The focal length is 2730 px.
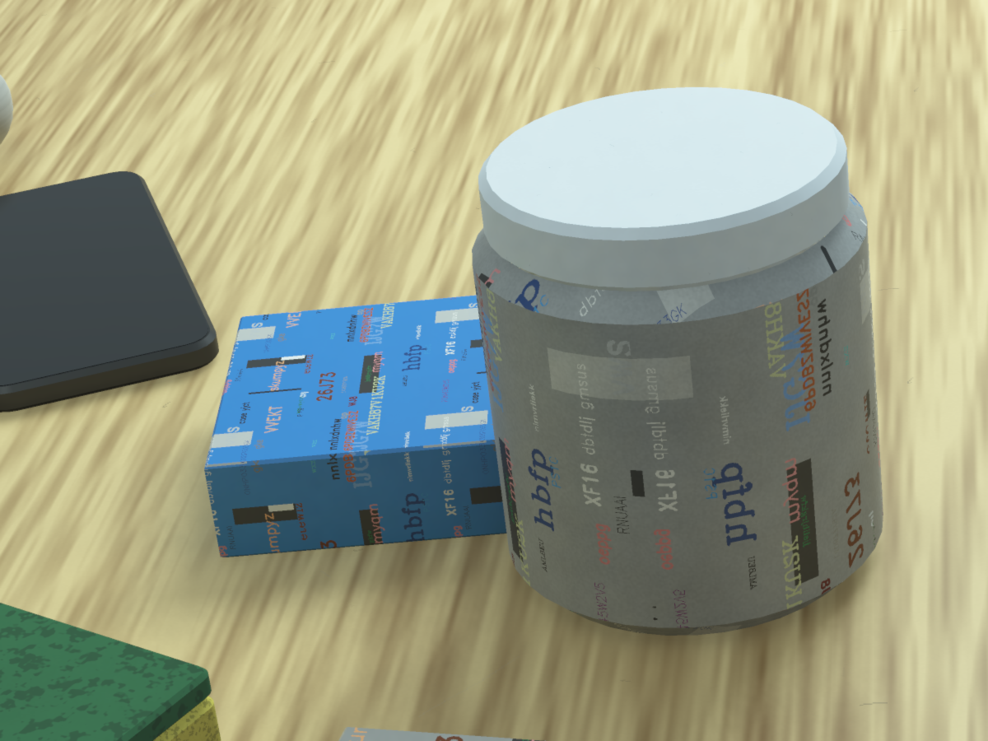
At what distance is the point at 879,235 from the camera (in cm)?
79.5

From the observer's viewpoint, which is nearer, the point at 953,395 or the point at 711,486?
the point at 711,486

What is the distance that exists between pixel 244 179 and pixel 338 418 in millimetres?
230

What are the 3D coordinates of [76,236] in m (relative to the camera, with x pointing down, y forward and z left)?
(-0.041, 0.840, 0.129)

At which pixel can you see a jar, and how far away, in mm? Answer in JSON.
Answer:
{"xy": [680, 358], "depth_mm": 579}

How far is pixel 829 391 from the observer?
0.597 meters

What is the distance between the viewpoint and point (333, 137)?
2.989ft

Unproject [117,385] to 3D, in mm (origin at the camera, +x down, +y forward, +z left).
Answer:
(4, 761, 105)

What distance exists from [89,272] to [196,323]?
0.056 m

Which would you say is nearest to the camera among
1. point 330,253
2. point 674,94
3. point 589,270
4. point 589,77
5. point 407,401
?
point 589,270

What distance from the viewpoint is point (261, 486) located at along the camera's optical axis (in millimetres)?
662

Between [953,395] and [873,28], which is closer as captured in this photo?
[953,395]

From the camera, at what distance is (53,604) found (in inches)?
26.05

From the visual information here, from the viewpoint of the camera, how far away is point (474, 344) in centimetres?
70.2

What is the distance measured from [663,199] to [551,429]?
5.7 centimetres

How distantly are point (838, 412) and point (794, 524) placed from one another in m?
0.027

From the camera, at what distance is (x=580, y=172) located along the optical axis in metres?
0.601

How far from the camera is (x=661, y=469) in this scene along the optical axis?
1.942 ft
